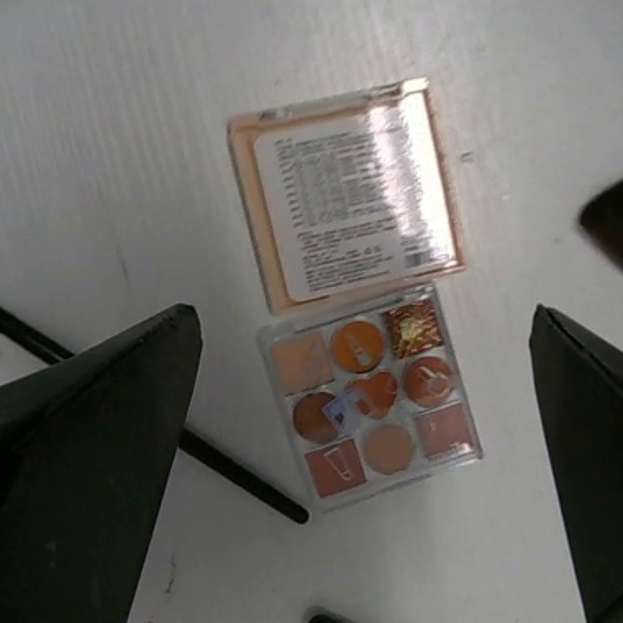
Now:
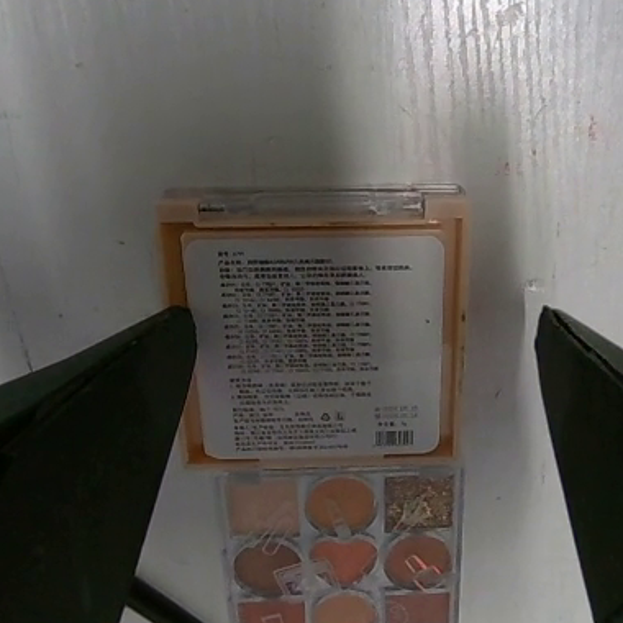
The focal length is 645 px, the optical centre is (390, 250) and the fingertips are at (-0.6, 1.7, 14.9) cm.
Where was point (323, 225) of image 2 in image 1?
[340, 110]
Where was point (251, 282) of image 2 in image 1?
[301, 159]
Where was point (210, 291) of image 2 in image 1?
[274, 170]
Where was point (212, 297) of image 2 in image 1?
[276, 175]
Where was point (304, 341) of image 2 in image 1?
[342, 195]
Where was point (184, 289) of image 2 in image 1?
[257, 172]
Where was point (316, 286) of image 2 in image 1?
[343, 153]
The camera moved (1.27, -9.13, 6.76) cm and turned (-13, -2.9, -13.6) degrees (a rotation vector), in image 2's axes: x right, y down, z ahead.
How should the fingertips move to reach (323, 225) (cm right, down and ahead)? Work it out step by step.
Same point in image 1: (340, 110)
Lens distortion: small
Corrected for the turn = (340, 110) rotated by (13, 2.9, 13.6) degrees = (425, -57)
Shift in y = -57 − 225 = -282 px
Pixels from centre = -57 − 250 = -307 px
Depth = (focal length × move down − pixels from centre × move ahead) / shift = (645 × (-9.13) − (-307) × 6.76) / (-282) = (-5888.85 − (-2075.32)) / (-282) = -3813.53 / (-282) = 13.5 cm
Right of the camera = (x − centre x) × depth / focal length = (323 − 390) × 13.5 / 645 = -1.4 cm
Down from the camera = (y − centre y) × depth / focal length = (225 − 250) × 13.5 / 645 = -0.5 cm
Offset = (right, down, depth) − fingertips = (-1.4, -0.5, 13.5) − (-0.6, 1.7, 14.9) = (-0.8, -2.2, -1.4) cm
Is that point where the fingertips would close? no
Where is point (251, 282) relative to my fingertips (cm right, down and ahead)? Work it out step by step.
Same point in image 1: (301, 159)
Lens distortion: small
Corrected for the turn = (301, 159) rotated by (13, 2.9, 13.6) degrees = (373, -12)
Shift in y = -12 − 282 = -294 px
Pixels from centre = -12 − 250 = -262 px
Depth = (focal length × move down − pixels from centre × move ahead) / shift = (645 × (-9.13) − (-262) × 6.76) / (-294) = (-5888.85 − (-1771.12)) / (-294) = -4117.73 / (-294) = 14.0 cm
Right of the camera = (x − centre x) × depth / focal length = (251 − 390) × 14.0 / 645 = -3.0 cm
Down from the camera = (y − centre y) × depth / focal length = (282 − 250) × 14.0 / 645 = 0.7 cm
Offset = (right, down, depth) − fingertips = (-3.0, 0.7, 14.0) − (-0.6, 1.7, 14.9) = (-2.4, -1.0, -0.9) cm
Is that point where the fingertips would close? maybe
